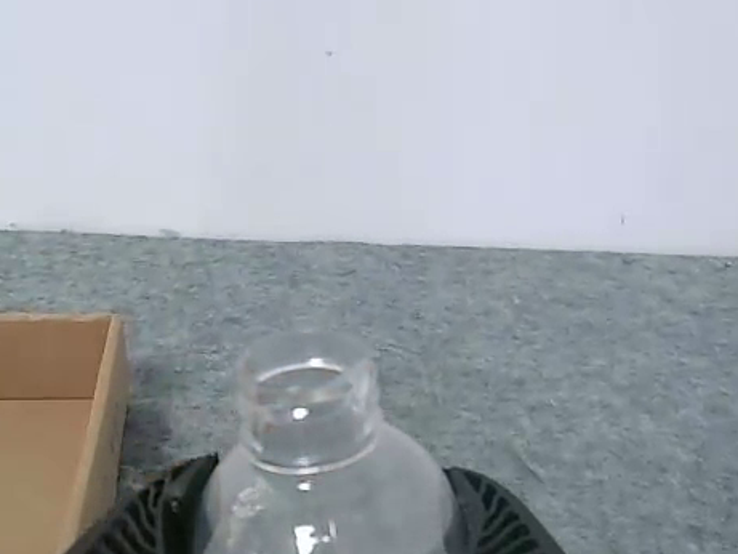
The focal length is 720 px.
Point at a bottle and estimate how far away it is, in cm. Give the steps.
Location: (330, 540)
Edge pixels: (197, 524), (461, 524)
Size in the image = 461 - 197 = 264 px
Actual size ≈ 4.1 cm
Depth = focal length × actual size / size in the image = 720 × 4.1 / 264 = 11.2 cm
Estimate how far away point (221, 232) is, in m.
0.466
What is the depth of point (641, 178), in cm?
44.5
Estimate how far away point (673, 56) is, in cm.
40.3
